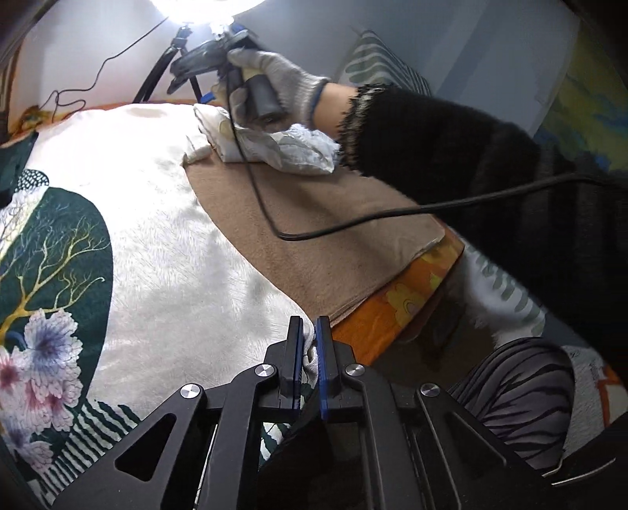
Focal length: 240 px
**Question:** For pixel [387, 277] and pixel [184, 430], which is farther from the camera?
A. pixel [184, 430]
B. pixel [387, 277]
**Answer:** B.

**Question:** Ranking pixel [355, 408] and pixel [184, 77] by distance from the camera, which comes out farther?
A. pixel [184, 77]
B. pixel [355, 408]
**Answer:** A.

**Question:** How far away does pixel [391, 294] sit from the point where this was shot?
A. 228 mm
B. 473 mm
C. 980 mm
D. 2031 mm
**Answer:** A.

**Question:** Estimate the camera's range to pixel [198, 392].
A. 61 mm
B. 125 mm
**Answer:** A.

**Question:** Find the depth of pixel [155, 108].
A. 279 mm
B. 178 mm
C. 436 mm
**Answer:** A.

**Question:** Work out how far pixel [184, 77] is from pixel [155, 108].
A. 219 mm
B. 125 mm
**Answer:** B.

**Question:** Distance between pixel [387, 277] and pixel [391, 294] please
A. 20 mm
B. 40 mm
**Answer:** A.

